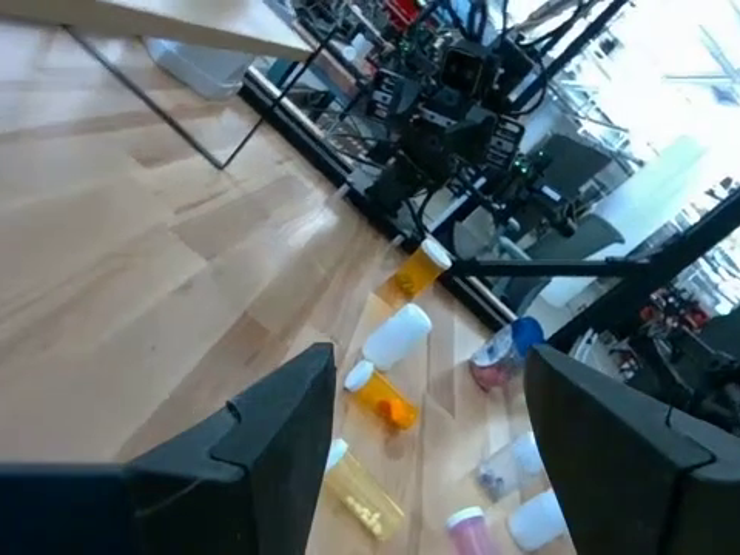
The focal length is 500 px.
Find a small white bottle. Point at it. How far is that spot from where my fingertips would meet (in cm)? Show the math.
Where the fingertips would meet: at (441, 368), depth ≈ 11.0 cm
Small white bottle: at (407, 329), depth ≈ 43.6 cm
Forward = object depth − fingertip depth = 43.6 − 11.0 = 32.6 cm
Right of the fingertips ≈ 0.1 cm
Down from the fingertips ≈ 2.2 cm
Distance = √(forward² + right² + down²) = √(32.6² + 0.1² + 2.2²) = 32.7 cm
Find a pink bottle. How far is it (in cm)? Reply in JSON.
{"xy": [464, 524], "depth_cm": 35.6}
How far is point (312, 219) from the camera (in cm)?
58.5
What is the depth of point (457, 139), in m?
0.574
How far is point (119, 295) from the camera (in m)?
0.296
